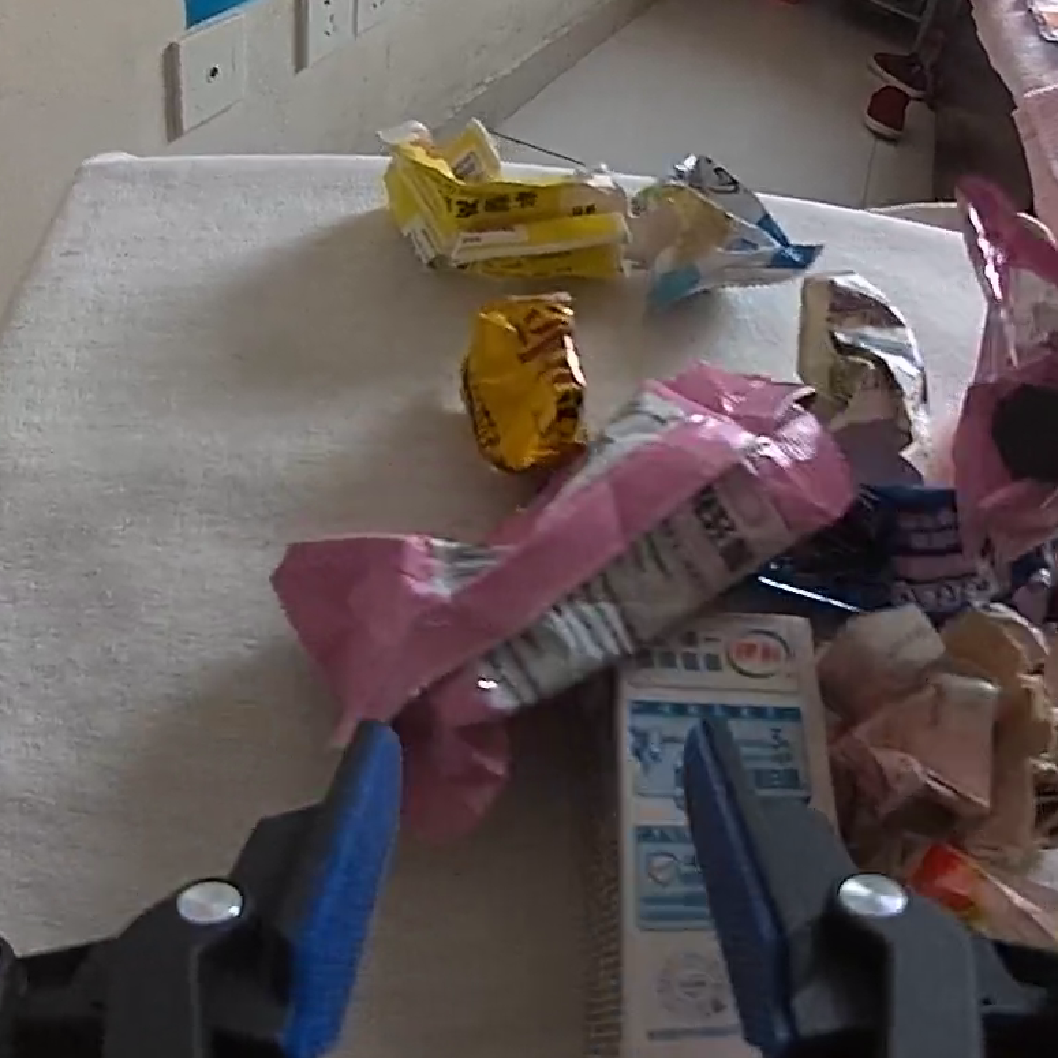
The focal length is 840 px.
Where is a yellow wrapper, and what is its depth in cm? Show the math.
Pixel: (519, 372)
Endpoints: (463, 392), (581, 375)
Size in pixels = sqrt((581 - 463)^2 + (392 - 375)^2) = 119 px
Physical size: about 3.6 cm
Distance = focal length * physical size / size in pixels = 840 * 3.6 / 119 = 25.4 cm
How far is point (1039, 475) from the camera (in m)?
0.15
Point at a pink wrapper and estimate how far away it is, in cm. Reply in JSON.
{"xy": [434, 636], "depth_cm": 17.0}
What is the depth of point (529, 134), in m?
1.26
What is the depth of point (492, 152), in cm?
30.8
